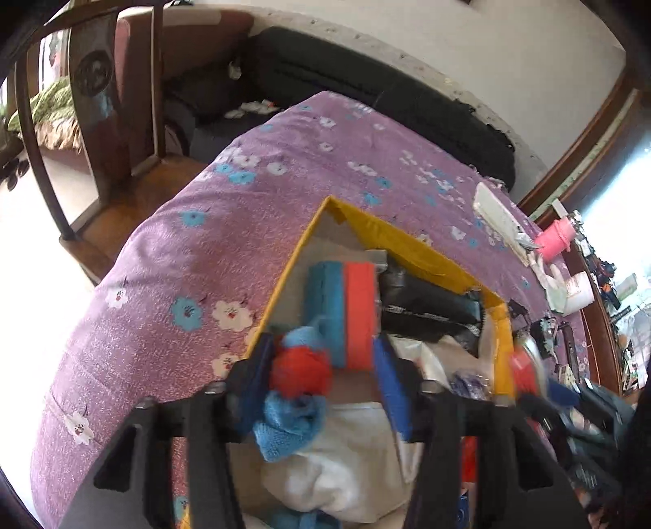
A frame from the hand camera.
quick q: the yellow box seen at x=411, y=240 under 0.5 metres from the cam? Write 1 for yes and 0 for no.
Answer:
1
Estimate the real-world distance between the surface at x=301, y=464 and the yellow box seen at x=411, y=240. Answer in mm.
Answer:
Roughly 188 millimetres.
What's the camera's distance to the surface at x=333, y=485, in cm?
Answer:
I'd estimate 9.5 centimetres.
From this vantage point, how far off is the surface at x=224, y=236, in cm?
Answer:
18.0 centimetres.
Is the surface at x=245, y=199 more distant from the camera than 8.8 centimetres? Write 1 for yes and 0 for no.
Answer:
1
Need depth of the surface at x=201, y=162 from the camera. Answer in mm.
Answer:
Depth: 605 millimetres.
